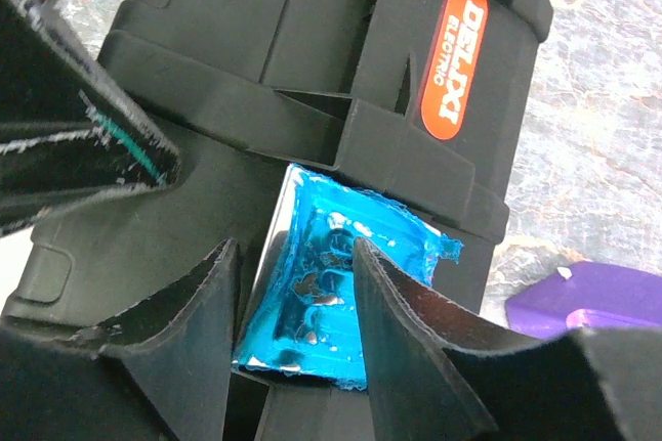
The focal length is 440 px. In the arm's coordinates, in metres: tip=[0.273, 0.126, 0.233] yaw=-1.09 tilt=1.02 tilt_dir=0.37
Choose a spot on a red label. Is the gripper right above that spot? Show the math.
Red label: at (452, 61)
Going straight down, the gripper lands at: (297, 247)
Gap right in the image ~ 0.073 m
Gap up in the image ~ 0.082 m
Image right, in the arm's axes = (cos(yaw), sin(yaw)) = (cos(-1.09), sin(-1.09)) = (0.462, -0.887)
Image up, in the arm's axes = (-sin(yaw), cos(yaw)) = (0.887, 0.462)
Move = gap right * image right + gap up * image up = 0.073 * (0.462, -0.887) + 0.082 * (0.887, 0.462) = (0.106, -0.027) m
Target = tip + move = (0.273, 0.126) + (0.106, -0.027) = (0.379, 0.099) m
Length of the move = sqrt(0.106**2 + (-0.027)**2) = 0.109 m
Lined up (within 0.02 m)? 0.109 >= 0.02, so no
